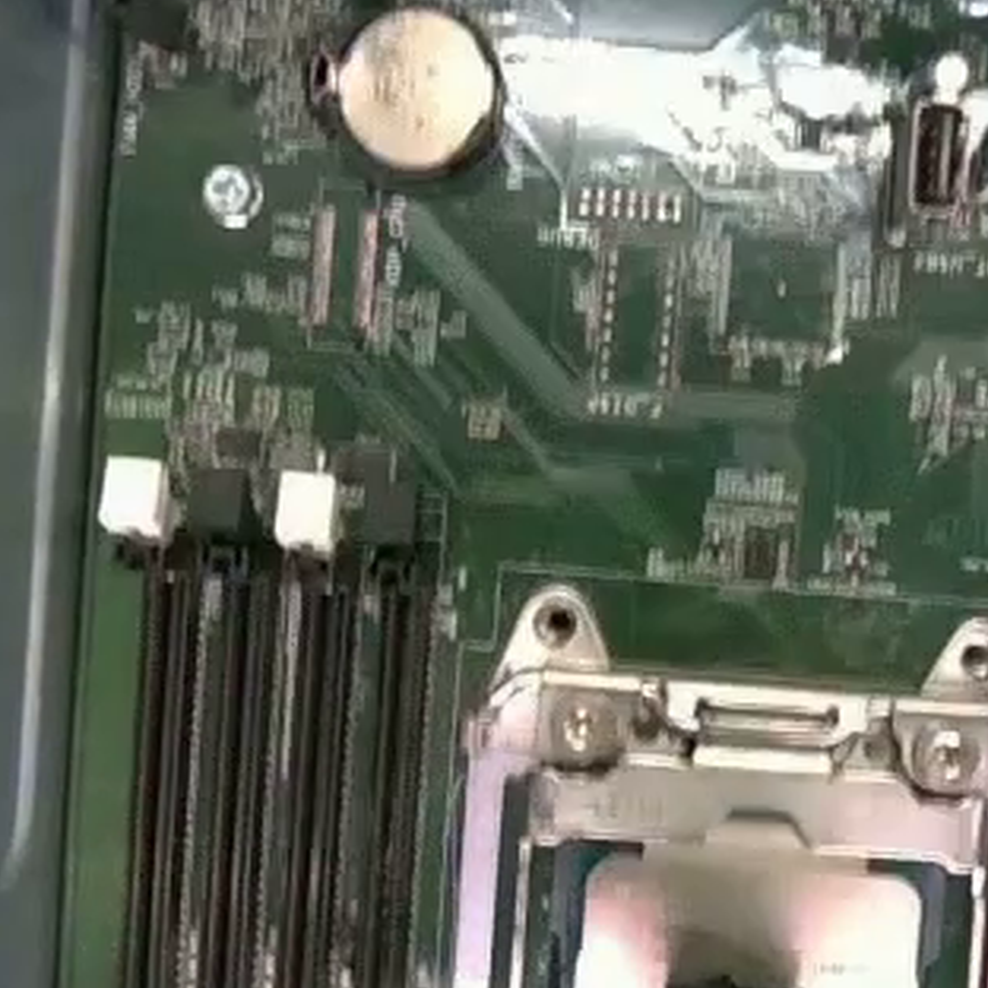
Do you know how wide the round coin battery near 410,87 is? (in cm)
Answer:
roughly 2.2 cm
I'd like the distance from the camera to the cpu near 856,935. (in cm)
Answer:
roughly 16.1 cm
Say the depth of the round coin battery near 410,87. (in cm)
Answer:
roughly 15.9 cm
